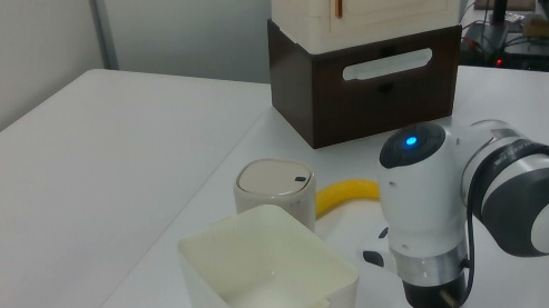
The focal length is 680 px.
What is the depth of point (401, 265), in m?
0.784
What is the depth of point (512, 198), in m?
0.656
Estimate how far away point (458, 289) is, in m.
0.805
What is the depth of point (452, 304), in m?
0.813
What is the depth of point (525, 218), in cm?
65.1
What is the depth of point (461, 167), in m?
0.720
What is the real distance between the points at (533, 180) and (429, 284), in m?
0.181
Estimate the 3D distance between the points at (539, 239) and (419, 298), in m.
0.191
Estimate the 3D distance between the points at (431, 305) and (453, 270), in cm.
6.1
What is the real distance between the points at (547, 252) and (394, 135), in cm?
19.5
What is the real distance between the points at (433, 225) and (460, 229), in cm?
5.2
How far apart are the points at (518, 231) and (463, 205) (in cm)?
10.3
